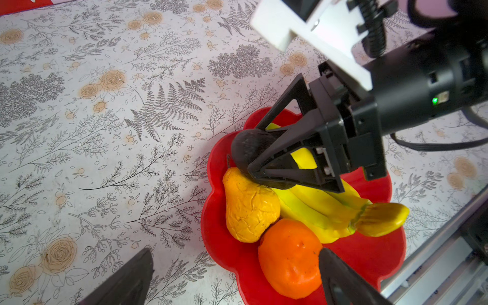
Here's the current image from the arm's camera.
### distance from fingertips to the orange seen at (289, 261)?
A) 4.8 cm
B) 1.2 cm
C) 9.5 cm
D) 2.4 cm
C)

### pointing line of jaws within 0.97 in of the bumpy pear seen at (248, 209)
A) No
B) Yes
A)

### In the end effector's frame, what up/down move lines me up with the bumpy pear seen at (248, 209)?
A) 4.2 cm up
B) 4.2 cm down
B)

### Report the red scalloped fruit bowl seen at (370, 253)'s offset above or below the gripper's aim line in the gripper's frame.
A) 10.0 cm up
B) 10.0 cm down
B)

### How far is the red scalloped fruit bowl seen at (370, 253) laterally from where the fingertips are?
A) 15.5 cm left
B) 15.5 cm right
B)

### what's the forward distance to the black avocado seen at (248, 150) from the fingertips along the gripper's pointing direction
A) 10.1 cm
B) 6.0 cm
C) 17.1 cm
A)

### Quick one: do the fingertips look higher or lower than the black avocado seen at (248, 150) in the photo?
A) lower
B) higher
A)

